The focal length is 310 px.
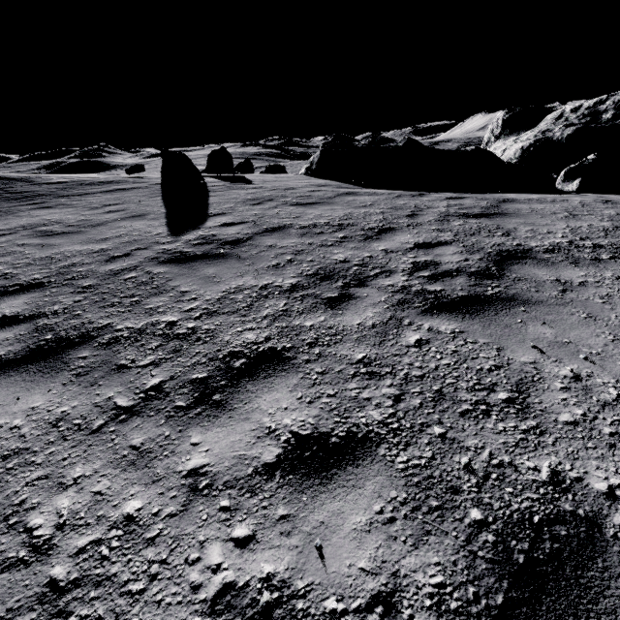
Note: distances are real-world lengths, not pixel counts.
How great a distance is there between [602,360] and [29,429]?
4.42m

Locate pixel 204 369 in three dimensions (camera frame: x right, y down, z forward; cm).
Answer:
(-92, 52, 271)

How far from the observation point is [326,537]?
1543mm

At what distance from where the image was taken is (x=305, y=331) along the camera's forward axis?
3.12m

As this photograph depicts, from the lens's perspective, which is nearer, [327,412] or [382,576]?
[382,576]

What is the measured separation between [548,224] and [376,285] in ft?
13.7

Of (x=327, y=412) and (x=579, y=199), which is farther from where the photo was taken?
(x=579, y=199)

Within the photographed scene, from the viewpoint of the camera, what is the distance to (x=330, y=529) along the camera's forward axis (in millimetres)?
1572

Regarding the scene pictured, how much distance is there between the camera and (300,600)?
4.41 feet

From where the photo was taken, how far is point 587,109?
52.1 feet

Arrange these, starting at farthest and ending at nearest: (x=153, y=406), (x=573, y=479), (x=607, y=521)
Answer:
(x=153, y=406)
(x=573, y=479)
(x=607, y=521)

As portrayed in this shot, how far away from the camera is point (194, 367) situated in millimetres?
2740

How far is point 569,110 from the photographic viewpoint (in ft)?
54.7

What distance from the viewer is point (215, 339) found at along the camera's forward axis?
310cm

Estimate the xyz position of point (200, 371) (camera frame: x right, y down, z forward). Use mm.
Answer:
(-954, 534, 2689)

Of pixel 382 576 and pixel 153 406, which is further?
pixel 153 406

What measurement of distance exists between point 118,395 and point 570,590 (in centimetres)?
294

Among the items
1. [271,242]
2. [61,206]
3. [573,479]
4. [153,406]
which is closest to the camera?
[573,479]

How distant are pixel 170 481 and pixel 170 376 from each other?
101cm

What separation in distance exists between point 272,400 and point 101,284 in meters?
3.58

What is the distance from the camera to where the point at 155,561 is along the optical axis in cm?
150

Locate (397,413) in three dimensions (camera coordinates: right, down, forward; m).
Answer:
(0.61, 0.72, 2.17)

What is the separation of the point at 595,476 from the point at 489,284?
2.45m
